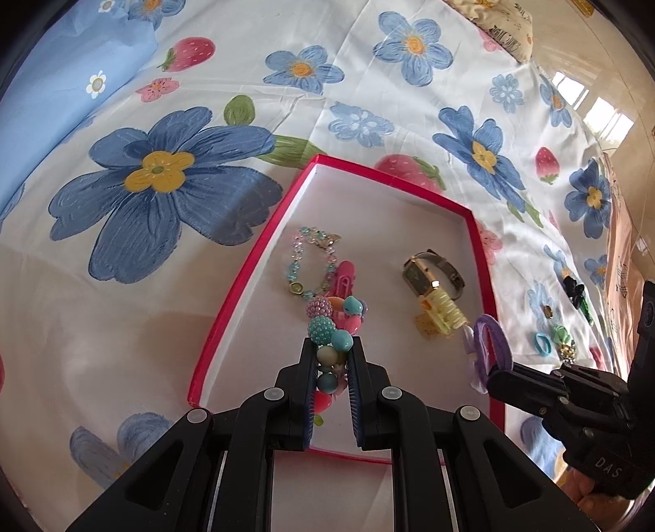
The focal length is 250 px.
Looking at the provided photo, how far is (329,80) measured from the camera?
0.375 m

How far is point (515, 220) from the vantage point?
0.367m

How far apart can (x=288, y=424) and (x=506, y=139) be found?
2.372ft

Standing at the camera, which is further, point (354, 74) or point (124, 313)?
point (354, 74)

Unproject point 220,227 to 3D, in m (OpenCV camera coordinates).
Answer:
(-0.093, -0.034, 0.207)

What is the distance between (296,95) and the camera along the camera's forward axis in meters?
0.345

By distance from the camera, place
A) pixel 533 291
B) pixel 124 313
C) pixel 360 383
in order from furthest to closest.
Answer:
pixel 533 291, pixel 124 313, pixel 360 383

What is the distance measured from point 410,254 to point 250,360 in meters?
0.181

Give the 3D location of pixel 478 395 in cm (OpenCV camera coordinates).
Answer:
(12.4, 10.5, 16.2)

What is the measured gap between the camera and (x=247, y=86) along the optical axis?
329mm

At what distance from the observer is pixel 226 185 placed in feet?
0.770

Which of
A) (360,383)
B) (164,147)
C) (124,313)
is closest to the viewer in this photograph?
(360,383)

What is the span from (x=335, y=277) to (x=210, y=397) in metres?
0.129

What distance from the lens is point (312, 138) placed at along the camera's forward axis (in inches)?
13.13

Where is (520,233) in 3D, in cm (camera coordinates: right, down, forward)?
(33.7, -6.2, 35.1)

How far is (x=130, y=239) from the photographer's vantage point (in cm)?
17.3

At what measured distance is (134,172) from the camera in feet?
0.690

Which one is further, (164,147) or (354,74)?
(354,74)

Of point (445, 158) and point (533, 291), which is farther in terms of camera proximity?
point (445, 158)

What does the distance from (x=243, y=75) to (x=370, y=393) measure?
0.491 metres

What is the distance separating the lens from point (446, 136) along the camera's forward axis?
0.448 metres

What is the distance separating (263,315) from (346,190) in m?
0.179

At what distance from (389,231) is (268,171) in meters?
0.148
